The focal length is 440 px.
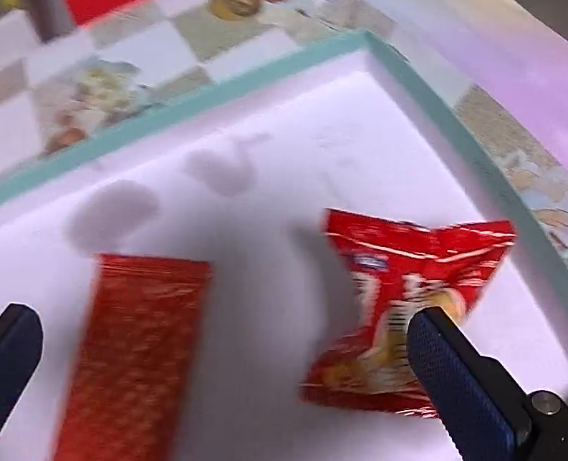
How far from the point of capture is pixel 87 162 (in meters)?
0.225

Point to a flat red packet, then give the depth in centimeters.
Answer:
(135,384), 17.1 centimeters

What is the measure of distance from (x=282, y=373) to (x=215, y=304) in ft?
0.145

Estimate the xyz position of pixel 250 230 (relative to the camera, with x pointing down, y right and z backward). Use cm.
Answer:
(0.0, -1.6, -21.2)

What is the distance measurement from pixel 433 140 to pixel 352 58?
0.229 feet

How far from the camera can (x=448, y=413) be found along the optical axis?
0.296 feet

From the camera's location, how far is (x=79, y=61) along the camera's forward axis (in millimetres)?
291

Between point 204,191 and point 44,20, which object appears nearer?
point 204,191

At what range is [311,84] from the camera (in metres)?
0.244

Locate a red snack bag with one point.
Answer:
(400,319)

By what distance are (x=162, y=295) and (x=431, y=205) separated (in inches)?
5.24

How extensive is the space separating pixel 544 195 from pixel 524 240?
3.2cm

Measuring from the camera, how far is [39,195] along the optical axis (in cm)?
22.6

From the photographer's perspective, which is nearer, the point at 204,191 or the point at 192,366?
the point at 192,366

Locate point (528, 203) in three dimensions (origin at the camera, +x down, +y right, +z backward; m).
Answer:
(-0.010, 0.119, -0.190)

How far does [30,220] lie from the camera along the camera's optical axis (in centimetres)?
23.0

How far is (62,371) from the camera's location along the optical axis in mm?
187

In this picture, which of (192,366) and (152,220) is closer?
(192,366)

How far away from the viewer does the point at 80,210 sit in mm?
229
